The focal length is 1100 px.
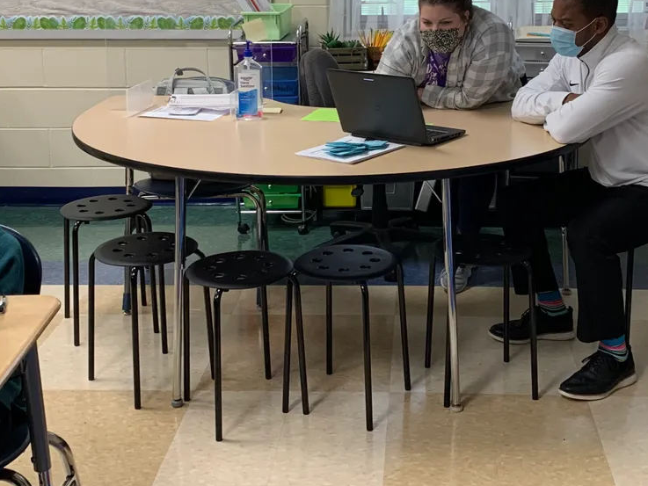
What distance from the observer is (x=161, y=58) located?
17.3 ft

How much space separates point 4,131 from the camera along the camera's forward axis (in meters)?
5.41

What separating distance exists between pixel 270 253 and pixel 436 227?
2.03 meters

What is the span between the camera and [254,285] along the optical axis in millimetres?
2926

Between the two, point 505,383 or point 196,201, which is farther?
point 196,201

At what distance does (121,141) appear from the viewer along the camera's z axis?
10.9 ft

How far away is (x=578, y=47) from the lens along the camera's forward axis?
11.0 feet

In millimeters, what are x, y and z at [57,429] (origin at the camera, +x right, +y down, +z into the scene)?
(-748, 524, 3063)

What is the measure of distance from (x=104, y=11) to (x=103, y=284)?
5.20ft

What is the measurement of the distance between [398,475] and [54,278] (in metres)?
2.09

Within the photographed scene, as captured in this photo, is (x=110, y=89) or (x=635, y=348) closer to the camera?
(x=635, y=348)

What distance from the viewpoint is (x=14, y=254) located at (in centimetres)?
212

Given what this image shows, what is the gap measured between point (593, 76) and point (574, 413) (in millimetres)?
990

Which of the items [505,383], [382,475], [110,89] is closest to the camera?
[382,475]

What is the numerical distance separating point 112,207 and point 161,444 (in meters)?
1.01

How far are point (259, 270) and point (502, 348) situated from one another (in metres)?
1.01

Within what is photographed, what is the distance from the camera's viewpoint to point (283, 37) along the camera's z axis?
4.94 metres

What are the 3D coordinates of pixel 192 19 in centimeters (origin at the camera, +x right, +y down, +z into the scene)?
(-62, -106, 523)

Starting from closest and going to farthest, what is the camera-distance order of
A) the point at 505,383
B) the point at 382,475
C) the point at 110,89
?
the point at 382,475, the point at 505,383, the point at 110,89

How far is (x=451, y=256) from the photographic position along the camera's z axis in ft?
10.2

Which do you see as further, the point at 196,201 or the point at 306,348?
the point at 196,201

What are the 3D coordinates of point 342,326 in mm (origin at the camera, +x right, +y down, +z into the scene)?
(64, 292, 3865)

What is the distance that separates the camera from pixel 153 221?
519cm
